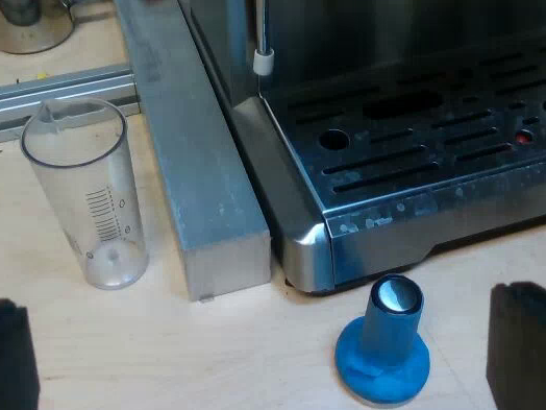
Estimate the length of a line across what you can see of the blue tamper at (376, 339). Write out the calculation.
True size ≈ 4.4 cm
Edge pixels: (338, 339), (421, 339)
Size in the image = 421 − 338 = 83 px
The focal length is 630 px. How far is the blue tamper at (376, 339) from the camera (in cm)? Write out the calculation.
Depth = focal length × true size ÷ size in the image = 630 × 4.4 ÷ 83 = 33.4 cm
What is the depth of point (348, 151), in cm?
38.7
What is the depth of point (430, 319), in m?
0.373
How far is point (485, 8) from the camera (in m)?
0.438
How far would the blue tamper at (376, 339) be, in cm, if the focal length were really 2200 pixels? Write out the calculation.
Depth = focal length × true size ÷ size in the image = 2200 × 4.4 ÷ 83 = 116.6 cm
